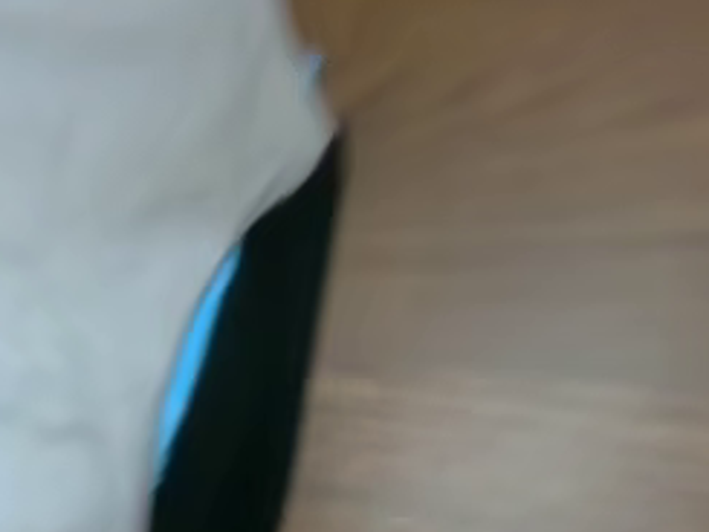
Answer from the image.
**Question:** From the camera's viewpoint, is the point at (30,449) closer in than the point at (606,134)? (yes/no)
**Answer:** Yes

**Question:** How far away from the viewer does the point at (525,267) sit? Reply in plain English.
**Answer:** The point at (525,267) is at a depth of 14.0 inches.

**Question:** How far from the point at (30,449) is the point at (493,487)? Reply in plain English.
**Answer:** The distance separating the point at (493,487) and the point at (30,449) is roughly 6.3 inches.

